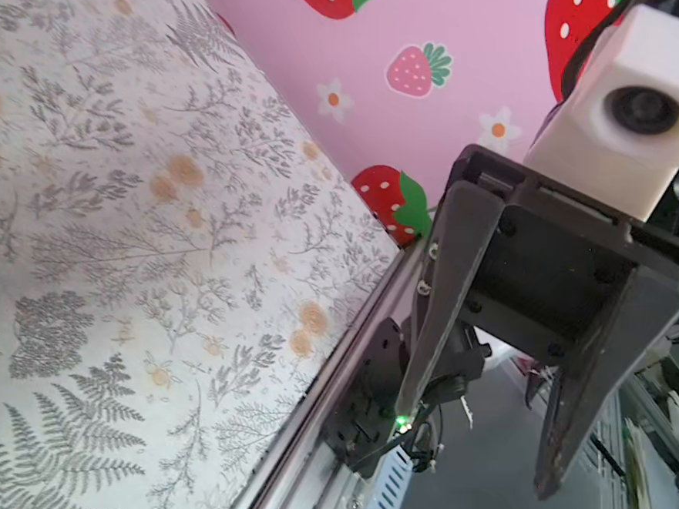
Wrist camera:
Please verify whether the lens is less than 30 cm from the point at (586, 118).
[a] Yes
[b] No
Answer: a
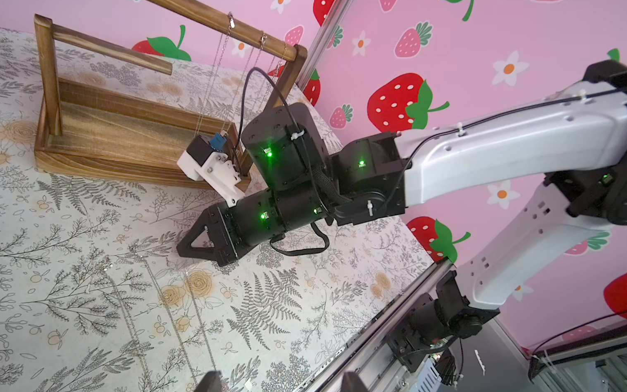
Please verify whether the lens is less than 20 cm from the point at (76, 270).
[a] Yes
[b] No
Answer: b
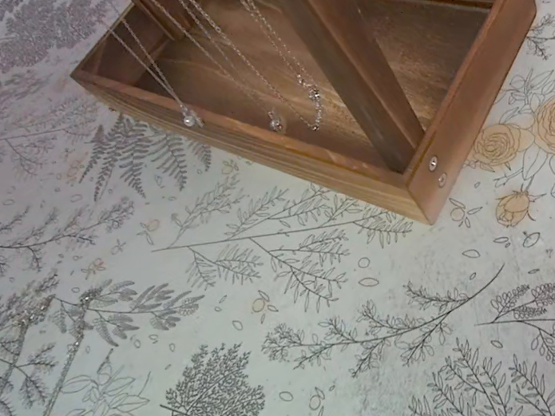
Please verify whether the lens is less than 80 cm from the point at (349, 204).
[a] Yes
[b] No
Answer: a
